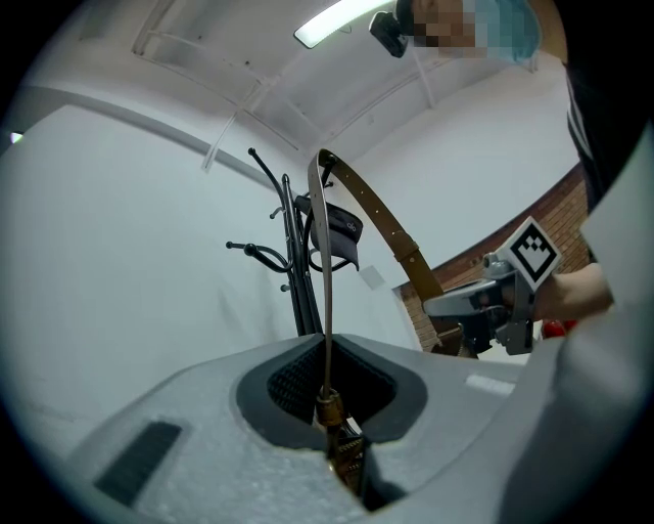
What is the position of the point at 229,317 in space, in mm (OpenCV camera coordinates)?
(-304, 177, 419)

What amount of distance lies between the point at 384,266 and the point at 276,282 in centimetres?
104.6

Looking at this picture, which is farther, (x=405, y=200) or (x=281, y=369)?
(x=405, y=200)

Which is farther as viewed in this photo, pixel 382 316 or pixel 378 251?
pixel 378 251

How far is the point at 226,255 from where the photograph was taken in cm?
50.7

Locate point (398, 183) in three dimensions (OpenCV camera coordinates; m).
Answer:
(0.740, -0.806, 1.432)

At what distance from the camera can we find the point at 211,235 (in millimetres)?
487

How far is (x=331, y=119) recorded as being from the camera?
4.800ft

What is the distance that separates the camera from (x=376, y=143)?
5.608 ft

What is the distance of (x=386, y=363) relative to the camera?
6.8cm

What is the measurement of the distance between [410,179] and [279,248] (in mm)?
1458

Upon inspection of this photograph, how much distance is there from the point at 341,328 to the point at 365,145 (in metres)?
2.131

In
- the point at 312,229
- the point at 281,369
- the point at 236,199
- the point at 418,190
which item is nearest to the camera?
the point at 281,369

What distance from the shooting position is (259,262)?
0.609m

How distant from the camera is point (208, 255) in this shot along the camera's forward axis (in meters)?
0.452

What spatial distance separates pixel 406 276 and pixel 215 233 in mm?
1348

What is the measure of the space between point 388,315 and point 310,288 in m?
1.133

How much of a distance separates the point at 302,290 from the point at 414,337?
130.3cm

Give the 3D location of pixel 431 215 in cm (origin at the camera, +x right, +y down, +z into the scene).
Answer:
(92.2, -40.1, 118.2)

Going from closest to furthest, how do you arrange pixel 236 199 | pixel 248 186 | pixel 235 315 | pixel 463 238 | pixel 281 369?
pixel 281 369 → pixel 235 315 → pixel 236 199 → pixel 248 186 → pixel 463 238

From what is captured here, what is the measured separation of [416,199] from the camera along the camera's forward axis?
1288 millimetres

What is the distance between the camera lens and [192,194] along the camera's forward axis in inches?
18.72

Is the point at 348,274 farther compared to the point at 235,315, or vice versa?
the point at 348,274
